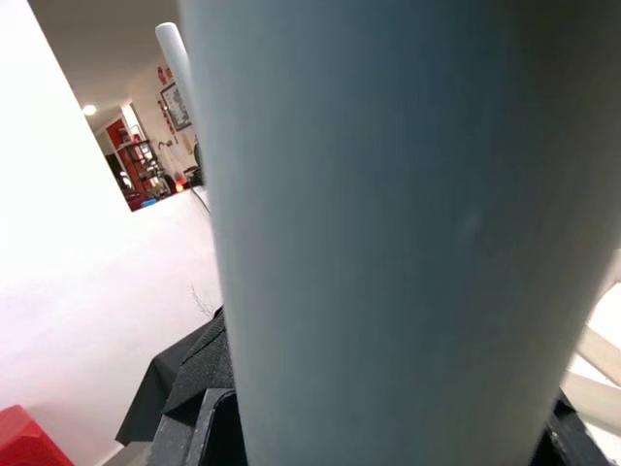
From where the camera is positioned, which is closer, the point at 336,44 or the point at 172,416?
the point at 336,44

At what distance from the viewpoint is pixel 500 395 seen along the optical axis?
55 millimetres

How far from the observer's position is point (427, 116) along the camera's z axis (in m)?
0.04

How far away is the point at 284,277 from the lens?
0.165 ft

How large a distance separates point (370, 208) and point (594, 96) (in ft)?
0.08

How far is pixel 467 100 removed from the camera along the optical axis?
0.04 meters

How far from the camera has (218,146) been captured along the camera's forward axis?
0.166ft

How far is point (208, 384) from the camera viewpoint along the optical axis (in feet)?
0.22

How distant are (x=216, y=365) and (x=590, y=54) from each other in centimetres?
7.0

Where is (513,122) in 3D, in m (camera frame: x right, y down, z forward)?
(0.020, -0.011, 0.039)

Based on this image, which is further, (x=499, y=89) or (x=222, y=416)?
(x=222, y=416)

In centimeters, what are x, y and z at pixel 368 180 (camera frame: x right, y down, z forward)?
(0.6, -0.5, 4.3)

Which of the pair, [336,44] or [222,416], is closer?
[336,44]

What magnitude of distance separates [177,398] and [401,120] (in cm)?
5.8

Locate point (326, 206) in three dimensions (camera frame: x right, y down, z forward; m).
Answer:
(0.002, -0.003, 0.045)

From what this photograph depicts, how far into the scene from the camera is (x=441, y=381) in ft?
0.17

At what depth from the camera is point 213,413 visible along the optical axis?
0.209 ft

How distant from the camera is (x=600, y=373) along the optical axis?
0.886 ft

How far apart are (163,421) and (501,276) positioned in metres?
0.06
